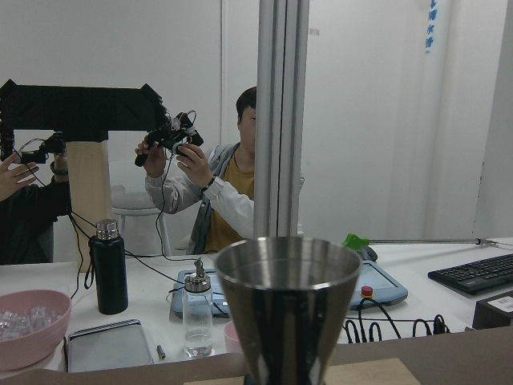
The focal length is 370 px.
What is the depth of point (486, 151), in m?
2.077
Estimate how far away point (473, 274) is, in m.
1.111
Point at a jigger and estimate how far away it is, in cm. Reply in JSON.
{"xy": [296, 298], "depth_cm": 13.9}
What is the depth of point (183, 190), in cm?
156.6
